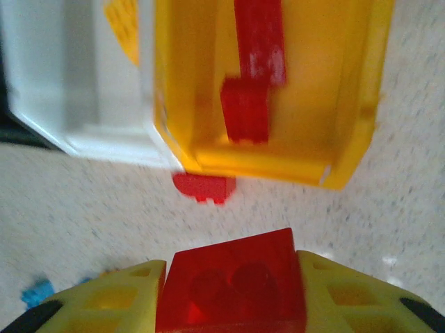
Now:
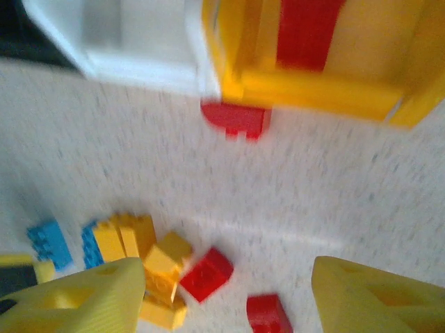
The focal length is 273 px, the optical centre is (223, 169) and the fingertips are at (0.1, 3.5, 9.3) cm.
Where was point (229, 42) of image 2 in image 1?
[179, 133]
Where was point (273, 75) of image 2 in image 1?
[223, 153]
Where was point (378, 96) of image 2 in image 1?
[311, 167]
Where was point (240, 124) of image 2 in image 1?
[206, 191]
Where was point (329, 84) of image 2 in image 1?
[270, 159]
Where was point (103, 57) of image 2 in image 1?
[82, 141]
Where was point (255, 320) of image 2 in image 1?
out of view
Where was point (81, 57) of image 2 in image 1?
[64, 143]
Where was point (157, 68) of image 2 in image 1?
[130, 150]
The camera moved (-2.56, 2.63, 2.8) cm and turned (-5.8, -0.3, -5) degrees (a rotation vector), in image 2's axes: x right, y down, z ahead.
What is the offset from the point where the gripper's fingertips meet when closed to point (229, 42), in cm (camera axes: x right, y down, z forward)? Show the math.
Same point in image 1: (179, 133)
Lens distortion: small
With the camera's turn undone = (179, 133) rotated by (5.8, 0.3, 5) degrees = (184, 101)
Shift in y = 101 - 42 = 59 px
Pixels from centre = 101 - 169 = -68 px
Depth = (focal length * move down - pixels from centre * move ahead) / shift = (273 * 2.63 - (-68) * 2.8) / 59 = (717.99 - (-190.4)) / 59 = 908.39 / 59 = 15.4 cm
Right of the camera = (x - centre x) * depth / focal length = (229 - 223) * 15.4 / 273 = 0.3 cm
Down from the camera = (y - centre y) * depth / focal length = (42 - 169) * 15.4 / 273 = -7.2 cm
Offset = (right, down, depth) - fingertips = (0.3, -7.2, 15.4) - (0.1, 3.5, 9.3) = (0.2, -10.7, 6.1) cm
Between the fingers? no
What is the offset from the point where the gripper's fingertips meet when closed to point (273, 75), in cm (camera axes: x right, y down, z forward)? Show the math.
Same point in image 1: (223, 153)
Lens distortion: small
With the camera's turn undone = (223, 153) rotated by (5.8, 0.3, 5) degrees = (227, 125)
Shift in y = 125 - 75 = 50 px
Pixels from centre = 125 - 169 = -44 px
Depth = (focal length * move down - pixels from centre * move ahead) / shift = (273 * 2.63 - (-44) * 2.8) / 50 = (717.99 - (-123.2)) / 50 = 841.19 / 50 = 16.8 cm
Right of the camera = (x - centre x) * depth / focal length = (273 - 223) * 16.8 / 273 = 3.1 cm
Down from the camera = (y - centre y) * depth / focal length = (75 - 169) * 16.8 / 273 = -5.8 cm
Offset = (right, down, depth) - fingertips = (3.1, -5.8, 16.8) - (0.1, 3.5, 9.3) = (3.0, -9.3, 7.5) cm
Between the fingers? no
